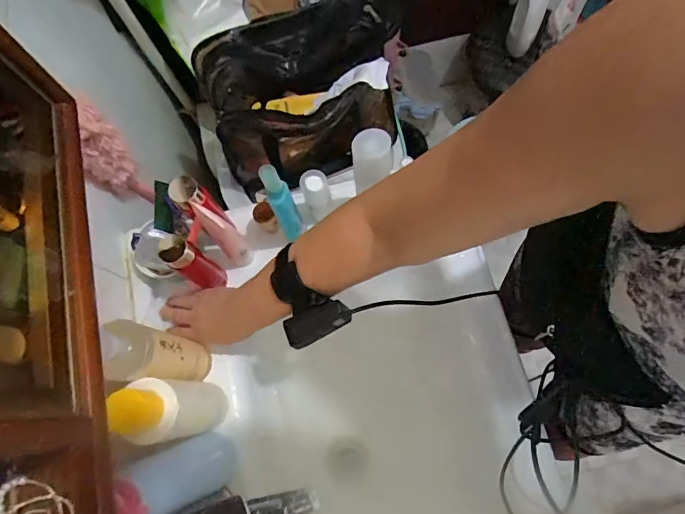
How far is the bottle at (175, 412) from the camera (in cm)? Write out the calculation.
Edges: (106, 409), (229, 409)
Physical size: about 14.3 cm
Size in the image = 229 - 106 = 123 px
Focal length: about 420 px
Depth = focal length * physical size / size in the image = 420 * 14.3 / 123 = 48.8 cm
